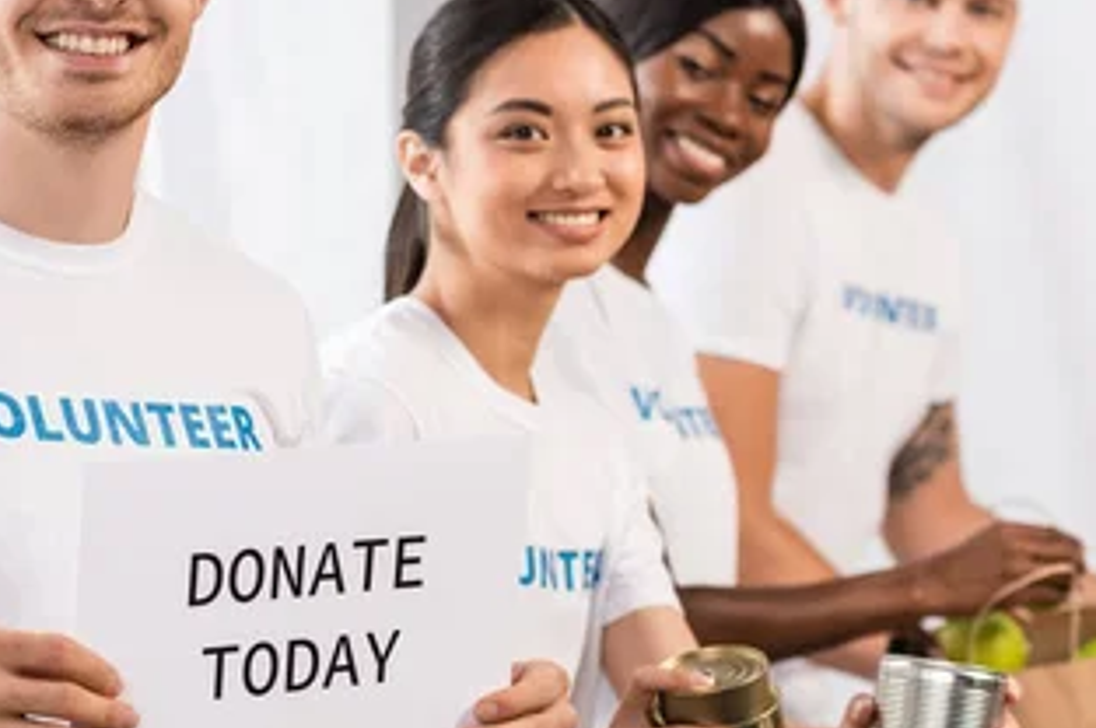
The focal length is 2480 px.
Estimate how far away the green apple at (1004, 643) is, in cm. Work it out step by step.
Opposite edges: (1001, 612), (1001, 673)
True span ≈ 6.7 cm
Span in the image = 673 - 612 = 61 px
Depth = focal length · true span / span in the image = 2480 · 6.7 / 61 = 272.4 cm
